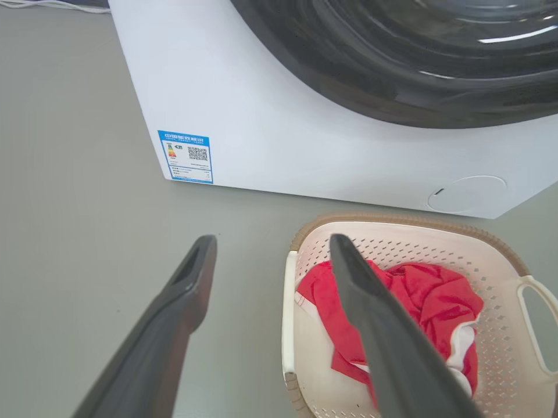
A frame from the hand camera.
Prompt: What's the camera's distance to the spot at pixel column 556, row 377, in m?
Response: 0.272 m

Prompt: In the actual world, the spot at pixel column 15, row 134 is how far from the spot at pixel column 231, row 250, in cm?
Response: 44.0 cm

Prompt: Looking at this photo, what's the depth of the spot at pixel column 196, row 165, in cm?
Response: 43.3 cm

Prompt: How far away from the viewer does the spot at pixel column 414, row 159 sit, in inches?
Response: 15.0 in

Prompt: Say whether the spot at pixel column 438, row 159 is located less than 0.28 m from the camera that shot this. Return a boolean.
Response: false

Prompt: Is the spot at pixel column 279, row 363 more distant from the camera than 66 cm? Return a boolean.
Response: false

